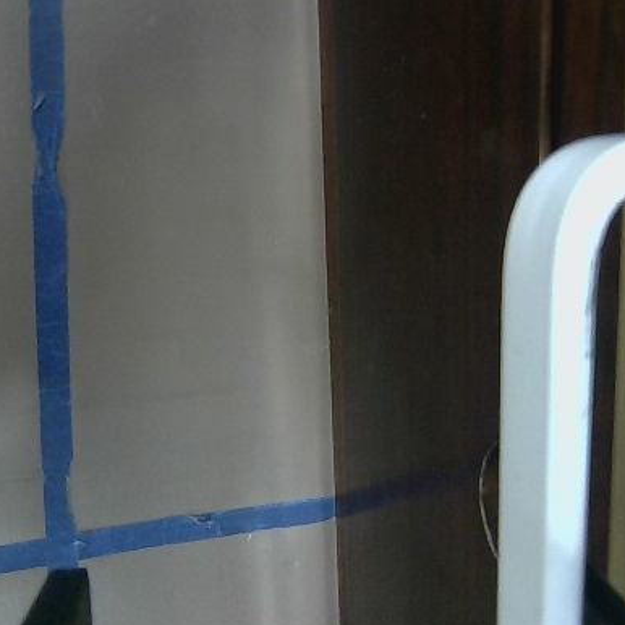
Prompt: How far sideways must you move the gripper to be aligned with the white handle at (549, 407)? A rough figure will do.
Response: right: 3 cm

Prompt: Tell me how far into the scene the white handle at (549, 407) sits, measured from the camera. A rough figure will do.
Response: 11 cm

